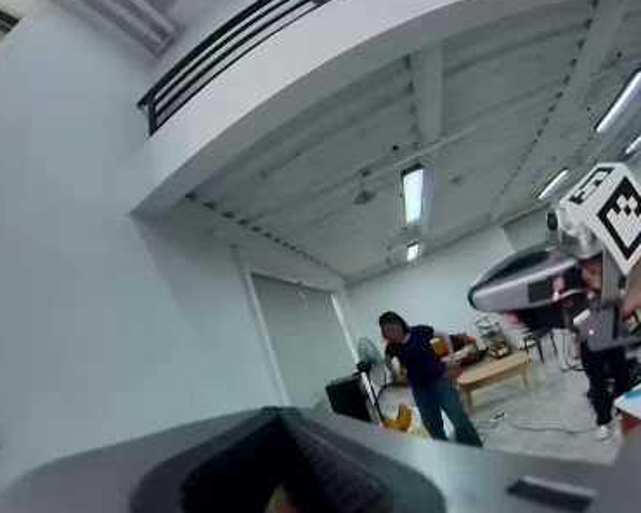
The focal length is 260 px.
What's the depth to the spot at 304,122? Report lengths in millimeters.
1616 millimeters
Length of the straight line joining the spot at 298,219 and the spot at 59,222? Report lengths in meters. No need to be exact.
2.18 meters
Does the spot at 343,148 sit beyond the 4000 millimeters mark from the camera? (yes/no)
no
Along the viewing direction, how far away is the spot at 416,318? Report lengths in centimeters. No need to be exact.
555 centimeters
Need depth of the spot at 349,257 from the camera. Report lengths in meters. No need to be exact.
4.77 meters
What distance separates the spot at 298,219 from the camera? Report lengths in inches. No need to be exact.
111 inches
